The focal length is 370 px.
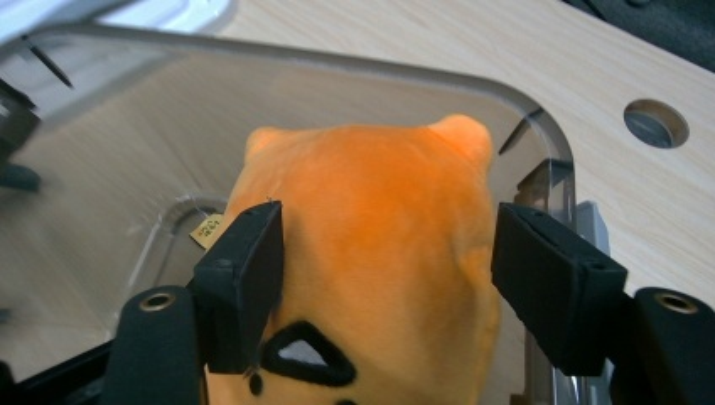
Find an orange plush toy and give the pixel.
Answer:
(371, 194)

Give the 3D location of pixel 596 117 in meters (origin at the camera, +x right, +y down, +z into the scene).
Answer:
(0.196, -0.070, 0.299)

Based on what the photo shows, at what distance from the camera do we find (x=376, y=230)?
10.2 cm

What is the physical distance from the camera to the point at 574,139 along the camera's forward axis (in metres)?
0.290

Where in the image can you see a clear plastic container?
(540, 115)

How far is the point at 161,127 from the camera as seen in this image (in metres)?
0.223

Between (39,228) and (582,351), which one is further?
(39,228)

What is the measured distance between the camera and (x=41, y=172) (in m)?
0.275

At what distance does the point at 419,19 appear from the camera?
0.346 m

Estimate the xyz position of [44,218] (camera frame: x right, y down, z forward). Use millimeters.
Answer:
(-224, 12, 260)

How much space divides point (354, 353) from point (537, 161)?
95 millimetres

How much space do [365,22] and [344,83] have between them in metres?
0.224

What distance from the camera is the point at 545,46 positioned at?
333 mm

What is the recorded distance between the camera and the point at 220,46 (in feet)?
0.508

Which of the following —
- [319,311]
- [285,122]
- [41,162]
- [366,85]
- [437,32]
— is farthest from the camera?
[437,32]

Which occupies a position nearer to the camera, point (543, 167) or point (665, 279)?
point (543, 167)

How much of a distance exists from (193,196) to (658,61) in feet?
1.349

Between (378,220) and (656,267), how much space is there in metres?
0.246

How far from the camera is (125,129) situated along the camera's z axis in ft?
0.959
